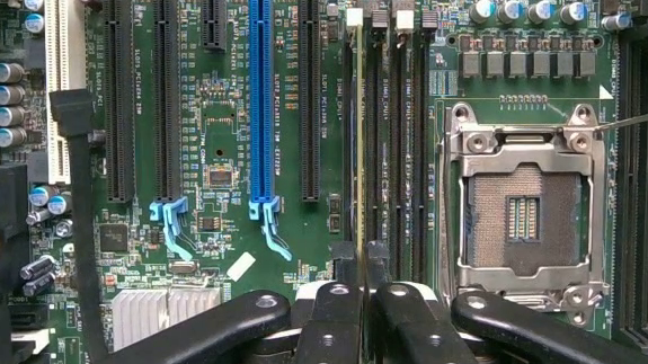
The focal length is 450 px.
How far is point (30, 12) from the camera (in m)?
0.192
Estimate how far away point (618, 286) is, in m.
0.204
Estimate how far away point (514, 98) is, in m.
0.200
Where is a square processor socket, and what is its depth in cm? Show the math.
Location: (527, 196)
Edges: (452, 213), (604, 214)
Size in the image = √((604 − 452)² + (214 − 213)²) = 152 px
True size ≈ 7.0 cm
Depth = focal length × true size / size in the image = 450 × 7.0 / 152 = 20.7 cm
